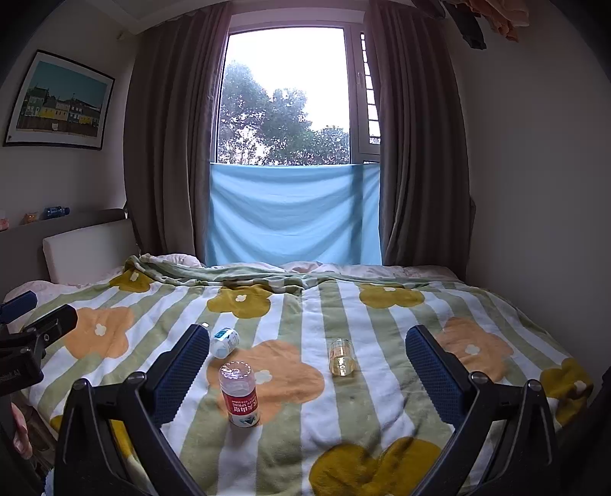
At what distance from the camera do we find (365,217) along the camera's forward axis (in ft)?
4.524

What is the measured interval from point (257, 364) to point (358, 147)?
1.261 meters

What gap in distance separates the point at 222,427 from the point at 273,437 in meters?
0.100

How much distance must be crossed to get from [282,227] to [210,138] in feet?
2.234

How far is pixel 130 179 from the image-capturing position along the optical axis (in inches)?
41.56

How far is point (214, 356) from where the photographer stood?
53.1cm

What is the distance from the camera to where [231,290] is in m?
0.898

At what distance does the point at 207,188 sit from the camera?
3.948 ft

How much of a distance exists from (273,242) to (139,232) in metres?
0.835

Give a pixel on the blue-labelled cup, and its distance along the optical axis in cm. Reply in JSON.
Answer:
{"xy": [224, 342], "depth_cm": 52.2}

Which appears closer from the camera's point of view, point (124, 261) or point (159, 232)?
point (124, 261)

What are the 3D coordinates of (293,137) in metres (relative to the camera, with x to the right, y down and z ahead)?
(-0.079, -0.727, 1.274)

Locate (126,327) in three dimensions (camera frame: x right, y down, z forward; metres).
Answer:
(-0.563, 0.215, 0.548)

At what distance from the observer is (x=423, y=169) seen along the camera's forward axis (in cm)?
110.7

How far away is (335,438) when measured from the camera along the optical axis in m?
0.302

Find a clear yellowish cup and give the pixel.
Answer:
[341, 358]

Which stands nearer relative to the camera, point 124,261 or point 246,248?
point 124,261

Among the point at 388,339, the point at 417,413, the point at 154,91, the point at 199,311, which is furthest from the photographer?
the point at 154,91

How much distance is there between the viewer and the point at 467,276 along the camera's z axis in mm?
1144
